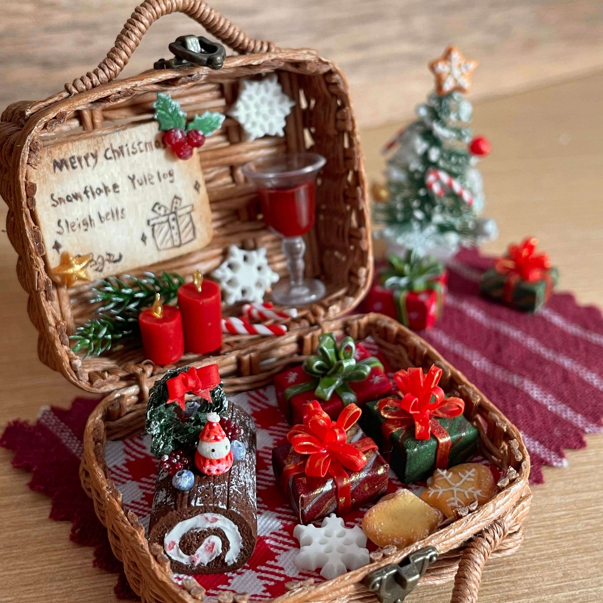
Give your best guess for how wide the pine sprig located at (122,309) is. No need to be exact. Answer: That'd be about 8 millimetres.
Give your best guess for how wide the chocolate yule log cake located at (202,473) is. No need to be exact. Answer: That'd be about 11 millimetres.
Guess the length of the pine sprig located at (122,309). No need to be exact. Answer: Somewhere around 17 millimetres.
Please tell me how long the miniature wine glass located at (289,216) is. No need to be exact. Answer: I'd guess 21 millimetres.
